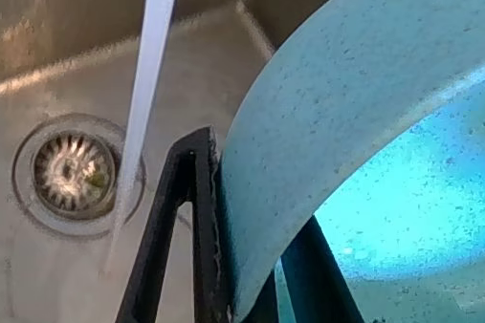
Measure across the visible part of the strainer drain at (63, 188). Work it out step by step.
Actual span ≈ 10.5 cm
Edges: (58, 231), (72, 114)
Span in pixels = sqrt((72 - 58)^2 + (231 - 114)^2) = 118 px
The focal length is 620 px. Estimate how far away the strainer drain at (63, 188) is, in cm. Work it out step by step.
Distance from the camera = focal length * actual span / span in pixels = 620 * 10.5 / 118 = 55.2 cm
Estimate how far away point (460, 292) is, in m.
0.177
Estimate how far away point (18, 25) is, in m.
0.484
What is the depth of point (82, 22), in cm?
52.3
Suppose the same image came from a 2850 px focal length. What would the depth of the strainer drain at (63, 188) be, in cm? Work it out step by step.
Distance from the camera = focal length * actual span / span in pixels = 2850 * 10.5 / 118 = 253.6 cm
